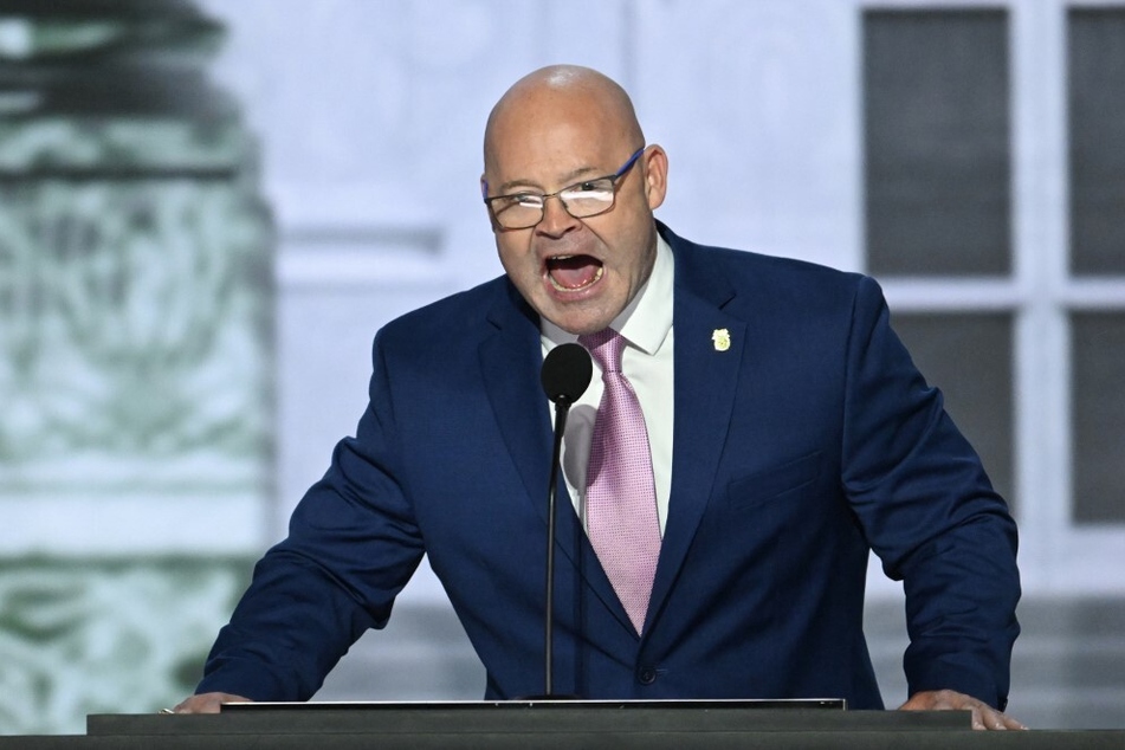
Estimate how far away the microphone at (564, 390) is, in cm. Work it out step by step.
Edges: (566, 342), (566, 697)
Real size parallel to the image plane ≈ 34.2 cm
Apparent size = 697 - 342 = 355 px
Focal length ≈ 13810 px
Depth = focal length × real size / apparent size = 13810 × 34.2 / 355 = 1330.4 cm
